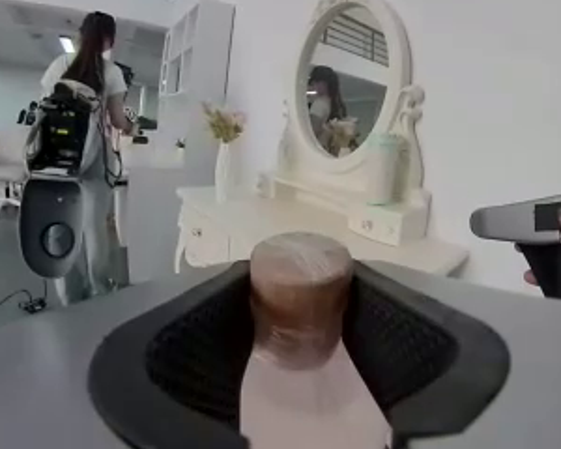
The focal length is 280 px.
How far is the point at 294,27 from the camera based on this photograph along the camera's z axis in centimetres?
105.7

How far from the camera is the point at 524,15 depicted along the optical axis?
0.40 m

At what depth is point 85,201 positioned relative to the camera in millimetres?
1201

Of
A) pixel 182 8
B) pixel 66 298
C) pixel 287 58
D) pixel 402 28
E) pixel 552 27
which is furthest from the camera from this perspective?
pixel 182 8

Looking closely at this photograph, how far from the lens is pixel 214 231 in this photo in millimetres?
890

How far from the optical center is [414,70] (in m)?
0.68

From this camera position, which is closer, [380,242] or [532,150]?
[532,150]

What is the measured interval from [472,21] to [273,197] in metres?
0.90

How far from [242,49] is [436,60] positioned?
1241 millimetres

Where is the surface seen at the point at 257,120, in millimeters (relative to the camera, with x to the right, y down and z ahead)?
(-129, -534, 1406)

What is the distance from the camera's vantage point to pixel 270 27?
3.931 ft

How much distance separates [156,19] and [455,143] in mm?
3717

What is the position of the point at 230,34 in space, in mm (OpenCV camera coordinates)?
(-351, -1213, 1543)

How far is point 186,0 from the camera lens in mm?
2393

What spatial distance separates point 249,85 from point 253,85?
4.2 cm

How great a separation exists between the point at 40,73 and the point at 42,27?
89.7 cm

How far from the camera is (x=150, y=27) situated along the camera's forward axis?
2809mm

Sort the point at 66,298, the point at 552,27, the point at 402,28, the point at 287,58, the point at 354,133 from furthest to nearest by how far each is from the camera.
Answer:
the point at 66,298 > the point at 287,58 > the point at 354,133 > the point at 402,28 > the point at 552,27

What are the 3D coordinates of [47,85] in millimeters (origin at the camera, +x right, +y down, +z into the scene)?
(-1060, -527, 958)

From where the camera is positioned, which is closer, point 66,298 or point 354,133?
point 354,133

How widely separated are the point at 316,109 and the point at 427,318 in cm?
107.1

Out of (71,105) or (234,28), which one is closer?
(71,105)

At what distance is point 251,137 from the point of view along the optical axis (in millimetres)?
1474
